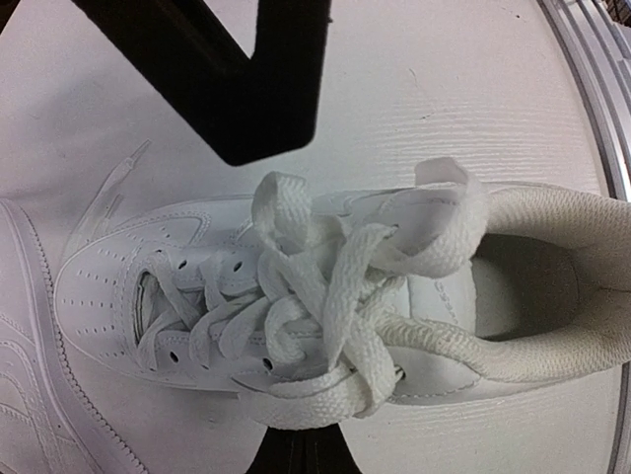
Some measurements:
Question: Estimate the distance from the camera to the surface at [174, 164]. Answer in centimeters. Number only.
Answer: 20.2

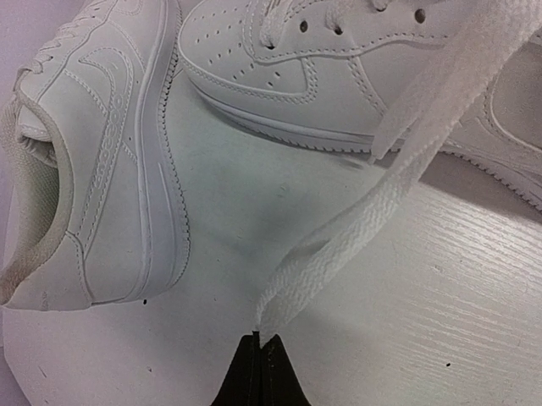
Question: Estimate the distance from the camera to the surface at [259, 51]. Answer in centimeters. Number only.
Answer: 9.8

